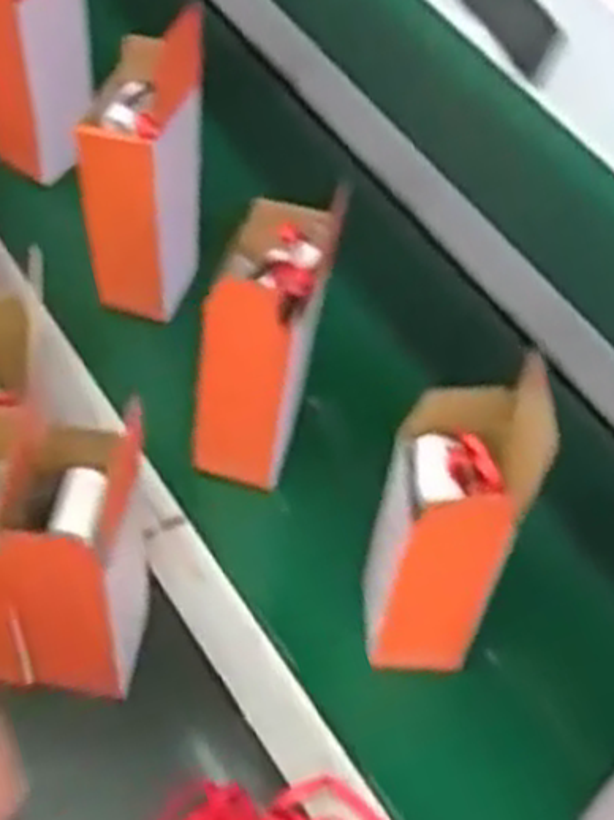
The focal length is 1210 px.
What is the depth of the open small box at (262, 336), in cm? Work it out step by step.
Edge pixels: (339, 182), (264, 491)
True size ≈ 19.9 cm
Size in the image = sqrt((339 - 264)^2 + (491 - 182)^2) = 318 px
Depth = focal length * true size / size in the image = 1210 * 19.9 / 318 = 75.7 cm
